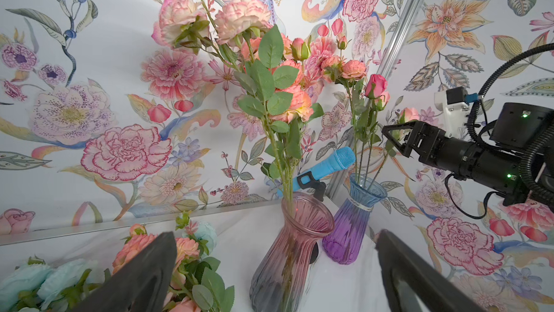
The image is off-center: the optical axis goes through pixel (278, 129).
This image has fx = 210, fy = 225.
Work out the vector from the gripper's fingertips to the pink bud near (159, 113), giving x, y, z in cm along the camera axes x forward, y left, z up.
[36.0, 25.8, 7.7]

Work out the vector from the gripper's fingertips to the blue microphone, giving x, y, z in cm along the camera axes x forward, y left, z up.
[39.4, -14.9, -2.3]

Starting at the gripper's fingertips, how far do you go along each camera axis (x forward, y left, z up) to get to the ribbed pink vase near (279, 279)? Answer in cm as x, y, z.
[27.3, -0.3, -20.2]

